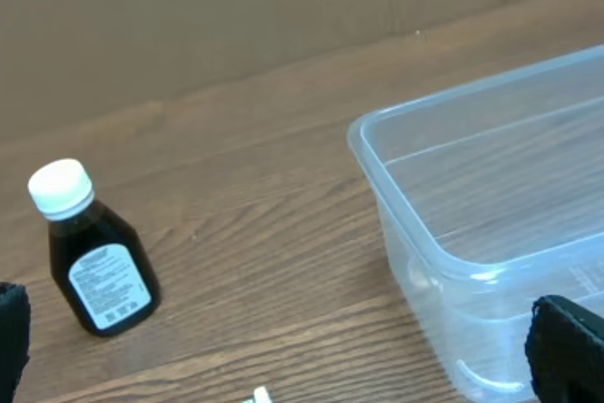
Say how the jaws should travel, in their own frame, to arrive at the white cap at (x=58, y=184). left 116 mm / down 76 mm / forward 164 mm
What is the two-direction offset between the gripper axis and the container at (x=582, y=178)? right 204 mm / down 111 mm
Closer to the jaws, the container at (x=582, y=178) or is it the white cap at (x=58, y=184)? the white cap
